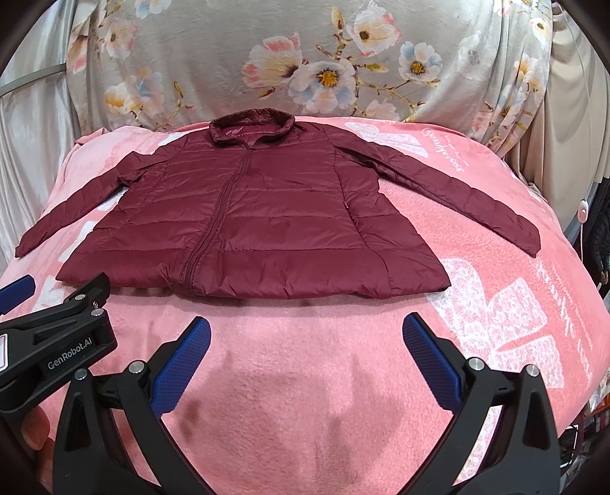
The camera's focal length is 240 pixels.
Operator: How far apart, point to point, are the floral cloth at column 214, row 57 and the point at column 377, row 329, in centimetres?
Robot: Close to 75.6 centimetres.
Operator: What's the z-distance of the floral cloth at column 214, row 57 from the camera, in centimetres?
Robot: Looks like 47.0 centimetres.
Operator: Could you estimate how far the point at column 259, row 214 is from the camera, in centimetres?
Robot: Its depth is about 35.1 centimetres.
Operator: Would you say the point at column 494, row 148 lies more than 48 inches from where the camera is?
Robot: No.
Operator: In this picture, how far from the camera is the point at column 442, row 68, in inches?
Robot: The camera is 19.8 inches from the point at column 442, row 68.
